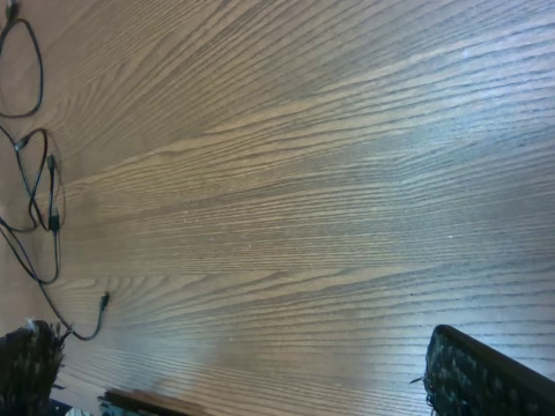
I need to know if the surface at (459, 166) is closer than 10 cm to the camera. No.
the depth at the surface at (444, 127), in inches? 11.4 in.
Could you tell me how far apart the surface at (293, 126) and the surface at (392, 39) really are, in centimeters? 10.9 cm.
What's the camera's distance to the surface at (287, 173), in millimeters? 368 mm.
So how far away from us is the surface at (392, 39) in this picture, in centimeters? 29.8 cm.
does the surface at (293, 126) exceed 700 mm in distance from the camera No.
